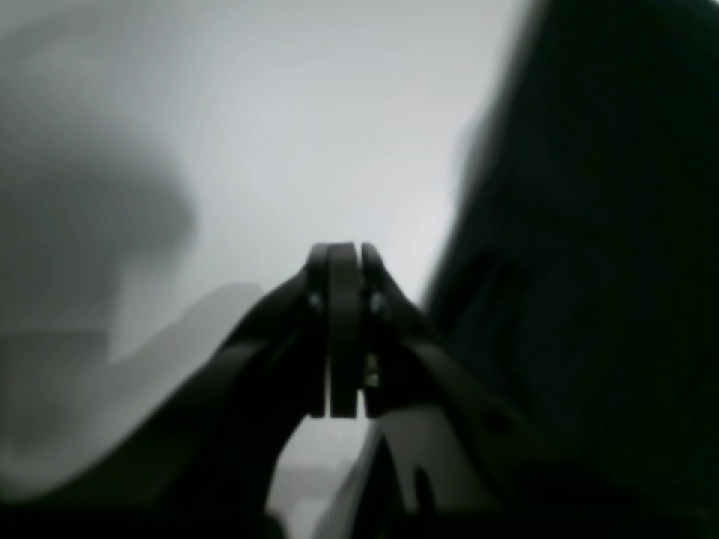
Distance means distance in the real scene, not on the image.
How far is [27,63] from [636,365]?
0.315 m

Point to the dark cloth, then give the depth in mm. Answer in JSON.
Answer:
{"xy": [638, 263], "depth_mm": 205}

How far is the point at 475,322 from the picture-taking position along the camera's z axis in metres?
0.185

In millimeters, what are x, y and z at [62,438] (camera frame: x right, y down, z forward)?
(-124, 71, 162)

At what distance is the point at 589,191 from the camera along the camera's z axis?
200 mm

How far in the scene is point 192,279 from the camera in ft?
0.557

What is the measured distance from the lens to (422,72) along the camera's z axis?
184 mm

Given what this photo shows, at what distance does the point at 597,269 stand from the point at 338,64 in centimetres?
15.4

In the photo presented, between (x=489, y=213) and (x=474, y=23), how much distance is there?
0.087 m

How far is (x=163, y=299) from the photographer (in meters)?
0.168

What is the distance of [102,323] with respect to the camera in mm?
166

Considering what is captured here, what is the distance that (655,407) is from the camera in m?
0.207

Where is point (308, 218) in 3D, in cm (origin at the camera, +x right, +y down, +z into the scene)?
(-2.2, -2.2, 17.6)

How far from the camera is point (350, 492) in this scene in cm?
17.1

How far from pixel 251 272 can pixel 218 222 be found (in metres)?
0.026
